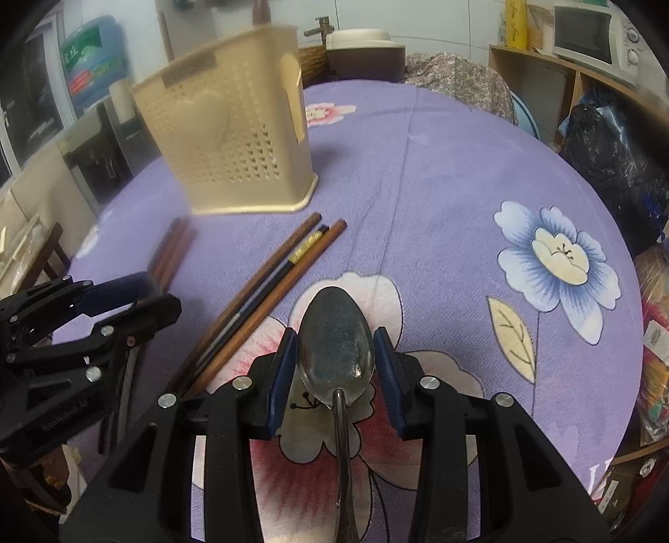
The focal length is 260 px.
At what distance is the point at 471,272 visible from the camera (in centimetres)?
15.5

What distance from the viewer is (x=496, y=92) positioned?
1.750 feet

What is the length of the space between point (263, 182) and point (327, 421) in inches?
7.08

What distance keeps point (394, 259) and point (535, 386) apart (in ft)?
0.407

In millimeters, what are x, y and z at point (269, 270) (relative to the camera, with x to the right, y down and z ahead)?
(-45, 1, 173)

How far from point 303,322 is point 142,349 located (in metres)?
0.134

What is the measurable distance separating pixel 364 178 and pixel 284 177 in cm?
8.2

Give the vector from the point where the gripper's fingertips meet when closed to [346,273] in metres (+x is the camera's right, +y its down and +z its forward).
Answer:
(0.006, -0.034, 0.038)

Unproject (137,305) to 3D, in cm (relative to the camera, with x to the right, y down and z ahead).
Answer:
(-10.1, 1.8, 10.2)

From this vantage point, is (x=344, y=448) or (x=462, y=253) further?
(x=462, y=253)

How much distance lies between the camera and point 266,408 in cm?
6.9

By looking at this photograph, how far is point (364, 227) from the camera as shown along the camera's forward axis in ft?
0.633

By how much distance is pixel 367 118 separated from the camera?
0.351 m

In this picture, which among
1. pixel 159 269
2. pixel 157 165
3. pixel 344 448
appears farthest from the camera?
pixel 157 165

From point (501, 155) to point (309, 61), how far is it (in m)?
0.710

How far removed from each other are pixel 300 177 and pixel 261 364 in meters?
0.160

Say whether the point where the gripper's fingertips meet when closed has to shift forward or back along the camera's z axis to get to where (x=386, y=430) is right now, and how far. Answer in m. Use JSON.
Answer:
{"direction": "back", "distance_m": 0.025}

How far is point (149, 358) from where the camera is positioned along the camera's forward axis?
0.139 meters

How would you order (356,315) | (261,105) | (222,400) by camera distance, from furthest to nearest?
(261,105) → (356,315) → (222,400)

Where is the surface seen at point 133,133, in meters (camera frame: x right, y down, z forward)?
(-0.718, -0.485, 0.604)

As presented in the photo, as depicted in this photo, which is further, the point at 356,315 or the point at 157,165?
the point at 157,165

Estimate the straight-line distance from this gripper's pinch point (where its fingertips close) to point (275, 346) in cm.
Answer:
3.8

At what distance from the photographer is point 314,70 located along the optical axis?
66.9cm

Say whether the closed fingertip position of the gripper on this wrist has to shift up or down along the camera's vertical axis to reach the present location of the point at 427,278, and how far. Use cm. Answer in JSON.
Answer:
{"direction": "up", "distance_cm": 3.1}

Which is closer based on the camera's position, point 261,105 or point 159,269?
point 261,105

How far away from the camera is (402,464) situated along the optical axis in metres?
0.092

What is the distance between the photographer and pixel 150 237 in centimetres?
22.7
